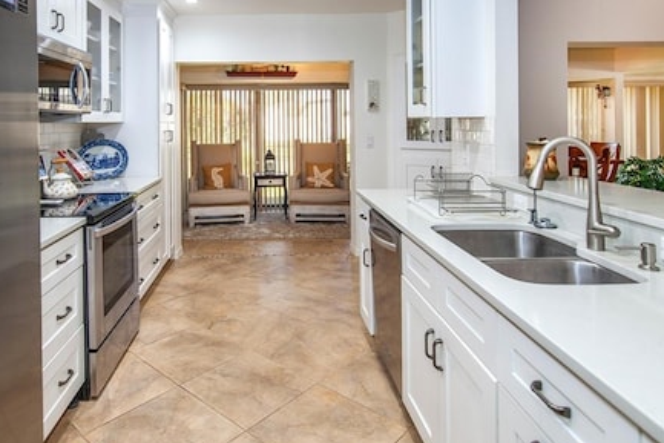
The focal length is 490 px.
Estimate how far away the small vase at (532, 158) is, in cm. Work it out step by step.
Edges: (546, 138), (546, 179)
Physical size ≈ 21.2 cm
Size in pixels = 179 − 138 = 41 px
Distance from the camera = focal length × physical size / size in pixels = 490 × 21.2 / 41 = 253.4 cm
